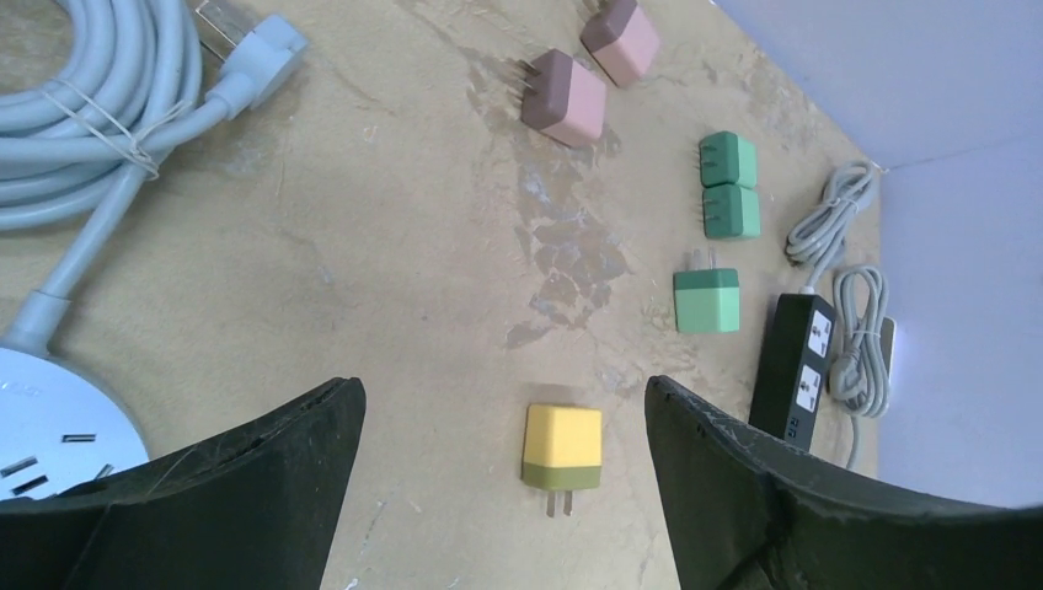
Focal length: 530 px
Is the pink plug at (562, 98)'s width bigger than 8 centimeters? Answer in JSON.
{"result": false}
Distance of the dark green plug at (726, 150) from the lens (cm)? Answer in JSON.
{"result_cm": 41.3}
